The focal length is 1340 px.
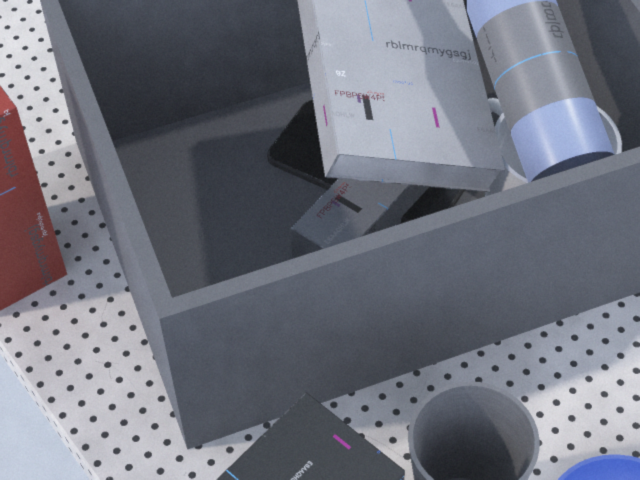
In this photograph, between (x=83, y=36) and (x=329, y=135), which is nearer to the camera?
(x=329, y=135)

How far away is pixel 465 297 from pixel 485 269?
0.030 metres

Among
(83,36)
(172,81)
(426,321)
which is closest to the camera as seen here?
(426,321)

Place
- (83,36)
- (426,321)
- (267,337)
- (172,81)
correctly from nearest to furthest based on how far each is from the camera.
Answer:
1. (267,337)
2. (426,321)
3. (83,36)
4. (172,81)

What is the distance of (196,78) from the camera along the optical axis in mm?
1076

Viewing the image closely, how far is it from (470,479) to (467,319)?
0.110 meters

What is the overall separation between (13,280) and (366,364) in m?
0.270

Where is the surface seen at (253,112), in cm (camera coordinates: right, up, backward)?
(-5.5, 10.6, -111.2)

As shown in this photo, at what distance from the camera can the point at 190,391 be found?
875 millimetres

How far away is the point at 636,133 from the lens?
3.286ft

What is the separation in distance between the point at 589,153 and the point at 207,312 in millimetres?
270

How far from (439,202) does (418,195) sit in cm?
1.7

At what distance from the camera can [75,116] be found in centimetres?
99.1

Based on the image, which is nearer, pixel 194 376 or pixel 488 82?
pixel 194 376

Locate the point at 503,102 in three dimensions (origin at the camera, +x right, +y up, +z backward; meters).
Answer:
(0.125, 0.093, -0.908)

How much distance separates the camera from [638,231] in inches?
36.62

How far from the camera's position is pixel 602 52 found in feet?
3.328

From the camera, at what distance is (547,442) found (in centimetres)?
93.3

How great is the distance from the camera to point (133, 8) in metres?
0.993

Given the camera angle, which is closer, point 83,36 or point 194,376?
point 194,376

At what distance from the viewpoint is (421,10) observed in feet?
3.273

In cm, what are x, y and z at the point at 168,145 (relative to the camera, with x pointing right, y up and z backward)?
(-12.4, 7.7, -109.3)

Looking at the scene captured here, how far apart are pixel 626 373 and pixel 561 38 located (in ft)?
0.810
